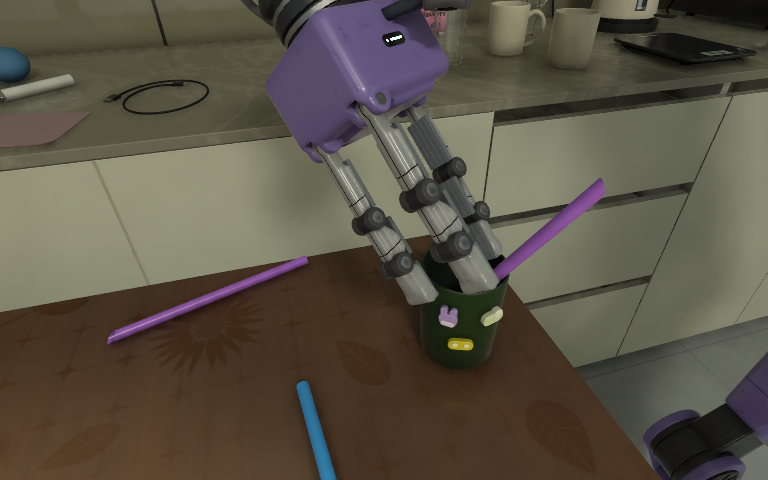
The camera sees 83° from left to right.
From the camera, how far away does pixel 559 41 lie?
80.0 cm

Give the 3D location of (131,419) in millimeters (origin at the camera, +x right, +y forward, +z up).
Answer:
(-217, 371, -154)

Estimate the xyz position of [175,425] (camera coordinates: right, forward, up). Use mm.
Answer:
(-177, 366, -157)

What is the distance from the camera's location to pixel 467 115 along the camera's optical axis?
2.260 ft

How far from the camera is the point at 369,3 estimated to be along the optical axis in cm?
25.0

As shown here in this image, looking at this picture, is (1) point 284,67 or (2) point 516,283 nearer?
(1) point 284,67

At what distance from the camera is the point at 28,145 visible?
567mm

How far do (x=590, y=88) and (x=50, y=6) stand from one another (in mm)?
1157

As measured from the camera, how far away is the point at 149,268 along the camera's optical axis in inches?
27.06

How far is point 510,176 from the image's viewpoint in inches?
30.75

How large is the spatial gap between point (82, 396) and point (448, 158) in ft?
1.26

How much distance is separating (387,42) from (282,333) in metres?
0.31

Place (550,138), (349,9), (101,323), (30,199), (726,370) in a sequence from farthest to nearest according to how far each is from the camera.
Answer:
(726,370)
(550,138)
(30,199)
(101,323)
(349,9)

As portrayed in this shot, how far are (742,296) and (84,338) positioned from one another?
1588mm

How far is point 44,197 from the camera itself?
1.918ft

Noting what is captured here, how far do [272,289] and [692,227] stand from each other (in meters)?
1.00

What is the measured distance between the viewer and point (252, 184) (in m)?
0.66

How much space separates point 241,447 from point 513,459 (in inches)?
8.54

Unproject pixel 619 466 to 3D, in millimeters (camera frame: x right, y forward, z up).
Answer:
(181, 331, -174)

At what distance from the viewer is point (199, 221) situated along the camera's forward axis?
0.67 meters

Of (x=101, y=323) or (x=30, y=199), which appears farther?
(x=30, y=199)

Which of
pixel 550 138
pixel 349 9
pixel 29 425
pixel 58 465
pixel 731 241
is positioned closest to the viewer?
pixel 349 9

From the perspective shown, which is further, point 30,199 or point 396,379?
point 30,199
